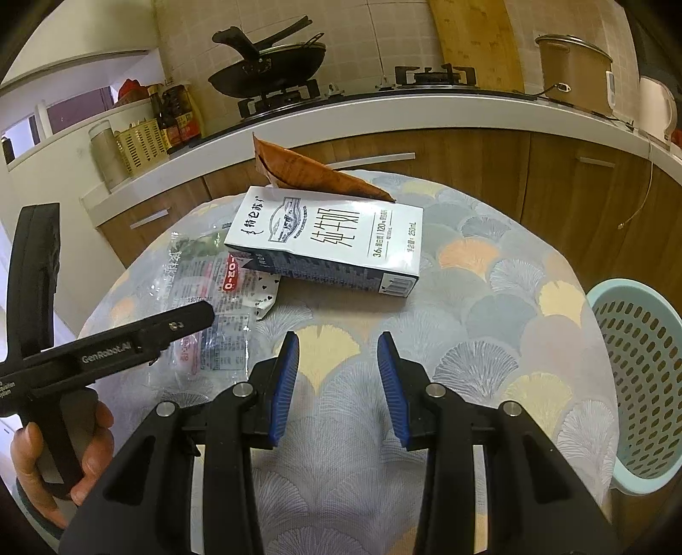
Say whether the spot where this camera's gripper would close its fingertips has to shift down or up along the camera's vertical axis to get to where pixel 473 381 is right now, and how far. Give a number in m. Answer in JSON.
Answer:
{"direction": "down", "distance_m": 0.024}

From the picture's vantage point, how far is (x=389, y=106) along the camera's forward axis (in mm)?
315

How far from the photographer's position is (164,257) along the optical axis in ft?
0.987

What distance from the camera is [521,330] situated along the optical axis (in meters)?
0.143

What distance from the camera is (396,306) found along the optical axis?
18.2 centimetres

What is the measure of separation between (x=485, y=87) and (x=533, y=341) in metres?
0.921

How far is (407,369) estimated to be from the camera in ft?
0.293

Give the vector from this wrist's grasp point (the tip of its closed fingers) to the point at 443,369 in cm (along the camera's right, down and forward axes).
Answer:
(6.0, 1.8, 1.1)

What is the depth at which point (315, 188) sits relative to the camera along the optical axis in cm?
18.1

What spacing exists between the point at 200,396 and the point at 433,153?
16.97 inches

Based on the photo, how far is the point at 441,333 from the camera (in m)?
0.158

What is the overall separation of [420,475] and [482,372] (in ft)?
0.227

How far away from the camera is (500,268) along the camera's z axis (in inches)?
7.32

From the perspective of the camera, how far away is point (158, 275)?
0.276 meters

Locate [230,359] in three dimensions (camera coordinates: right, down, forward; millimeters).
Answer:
(-80, 60, 174)

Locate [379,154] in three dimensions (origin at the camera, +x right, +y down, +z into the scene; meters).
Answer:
(0.062, -0.192, 0.377)

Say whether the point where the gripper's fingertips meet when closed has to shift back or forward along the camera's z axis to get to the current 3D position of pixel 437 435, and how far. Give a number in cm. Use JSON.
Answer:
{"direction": "back", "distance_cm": 7.1}

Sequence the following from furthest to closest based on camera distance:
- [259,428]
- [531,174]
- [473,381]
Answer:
[531,174] → [473,381] → [259,428]

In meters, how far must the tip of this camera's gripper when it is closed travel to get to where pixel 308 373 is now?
0.042

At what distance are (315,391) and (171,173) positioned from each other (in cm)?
46.0

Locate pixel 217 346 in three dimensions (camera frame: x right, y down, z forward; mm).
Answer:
(-96, 54, 184)

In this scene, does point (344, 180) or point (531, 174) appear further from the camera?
point (531, 174)

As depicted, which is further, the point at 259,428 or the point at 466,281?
the point at 466,281

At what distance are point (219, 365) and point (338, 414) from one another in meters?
0.096

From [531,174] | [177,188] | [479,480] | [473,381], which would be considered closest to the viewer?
[479,480]

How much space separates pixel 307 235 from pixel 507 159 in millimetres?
404
